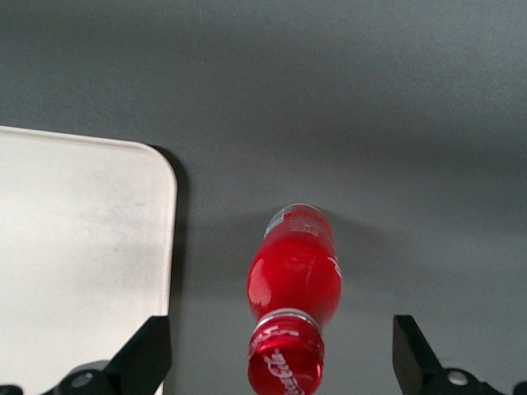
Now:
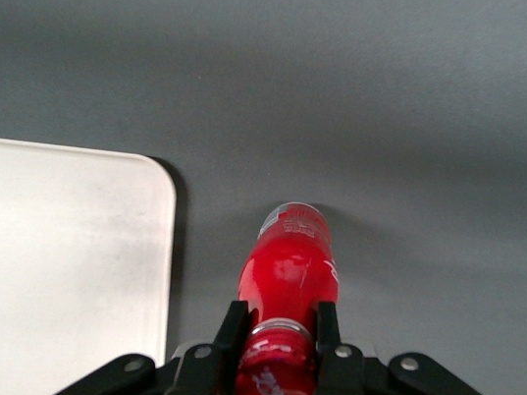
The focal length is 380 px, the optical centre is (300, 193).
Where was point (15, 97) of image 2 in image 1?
[8, 82]
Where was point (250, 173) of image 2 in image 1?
[254, 163]
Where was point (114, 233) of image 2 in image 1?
[113, 224]
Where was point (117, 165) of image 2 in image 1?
[115, 154]
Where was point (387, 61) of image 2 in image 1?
[397, 47]
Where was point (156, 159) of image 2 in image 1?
[156, 148]
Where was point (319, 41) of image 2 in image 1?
[327, 25]
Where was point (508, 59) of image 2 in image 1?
[524, 45]
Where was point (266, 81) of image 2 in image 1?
[271, 66]
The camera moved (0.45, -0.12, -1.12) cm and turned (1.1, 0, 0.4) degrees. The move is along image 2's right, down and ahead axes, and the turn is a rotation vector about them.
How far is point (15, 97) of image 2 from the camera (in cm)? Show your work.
Match in image 1: (8, 82)
Lens distortion: small
With the camera's turn undone = (8, 82) rotated by (-1.1, 0, -0.4) degrees = (9, 92)
Shift in x = 9 − 15 = -6 px, too small to triangulate
Depth ≈ 30.4 cm
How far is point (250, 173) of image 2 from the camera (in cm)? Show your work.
Match in image 1: (254, 163)
Lens distortion: small
With the camera's turn undone = (254, 163) rotated by (-1.1, 0, -0.4) degrees = (254, 171)
Shift in x = 254 − 250 = 4 px, too small to triangulate
Depth ≈ 31.3 cm
